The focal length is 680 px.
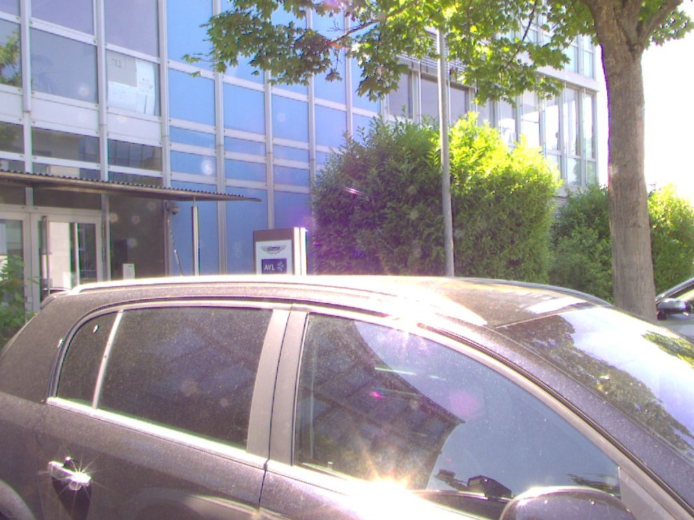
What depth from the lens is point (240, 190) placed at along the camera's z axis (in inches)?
509

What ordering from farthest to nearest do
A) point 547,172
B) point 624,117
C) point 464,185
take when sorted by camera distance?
point 547,172 > point 464,185 > point 624,117

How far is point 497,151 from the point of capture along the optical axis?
39.4ft

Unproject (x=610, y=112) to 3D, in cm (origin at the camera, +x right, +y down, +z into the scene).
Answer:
(201, -108, 517)

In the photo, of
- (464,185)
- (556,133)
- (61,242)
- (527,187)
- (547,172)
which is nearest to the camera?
(464,185)

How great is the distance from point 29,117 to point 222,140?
3607 mm

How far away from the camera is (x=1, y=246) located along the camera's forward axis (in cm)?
1385

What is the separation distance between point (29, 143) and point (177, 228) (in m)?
2.85

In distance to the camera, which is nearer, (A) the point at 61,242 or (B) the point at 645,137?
(B) the point at 645,137

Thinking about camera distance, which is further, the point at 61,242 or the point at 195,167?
the point at 61,242

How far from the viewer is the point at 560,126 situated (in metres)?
21.9

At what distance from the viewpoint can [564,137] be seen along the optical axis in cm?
2188

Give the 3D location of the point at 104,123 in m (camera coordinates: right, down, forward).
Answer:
(-3.77, -2.03, 10.64)

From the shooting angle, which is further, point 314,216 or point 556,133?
point 556,133

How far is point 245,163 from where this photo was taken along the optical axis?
1304 centimetres

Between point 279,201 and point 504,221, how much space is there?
15.0 feet

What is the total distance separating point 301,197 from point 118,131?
13.9ft

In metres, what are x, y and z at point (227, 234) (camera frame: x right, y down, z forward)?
(-2.21, -0.46, 12.63)

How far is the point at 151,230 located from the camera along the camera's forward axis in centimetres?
1179

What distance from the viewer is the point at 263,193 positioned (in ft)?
43.7

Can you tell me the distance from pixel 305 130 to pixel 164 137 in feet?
11.6

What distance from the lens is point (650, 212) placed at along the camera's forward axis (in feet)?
16.8

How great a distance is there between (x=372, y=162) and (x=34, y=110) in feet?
17.3
